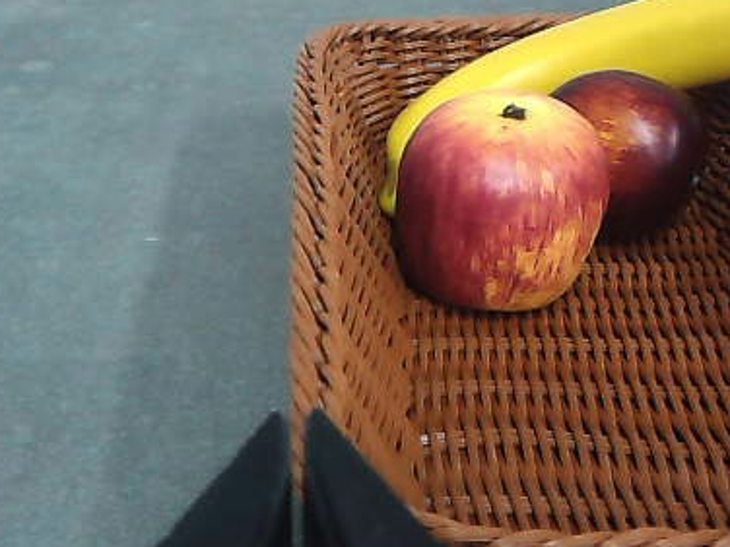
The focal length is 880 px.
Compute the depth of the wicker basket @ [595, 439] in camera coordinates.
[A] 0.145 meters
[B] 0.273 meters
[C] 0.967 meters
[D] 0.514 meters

[B]

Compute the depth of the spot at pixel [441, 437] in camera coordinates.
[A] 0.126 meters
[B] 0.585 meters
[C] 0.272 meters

[C]

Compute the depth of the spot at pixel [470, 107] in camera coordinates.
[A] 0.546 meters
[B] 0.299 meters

[B]

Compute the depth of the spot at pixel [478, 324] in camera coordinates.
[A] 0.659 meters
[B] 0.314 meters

[B]

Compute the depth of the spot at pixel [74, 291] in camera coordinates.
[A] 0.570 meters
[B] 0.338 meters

[B]

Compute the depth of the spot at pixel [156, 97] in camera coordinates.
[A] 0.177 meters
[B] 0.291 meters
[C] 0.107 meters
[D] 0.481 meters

[D]

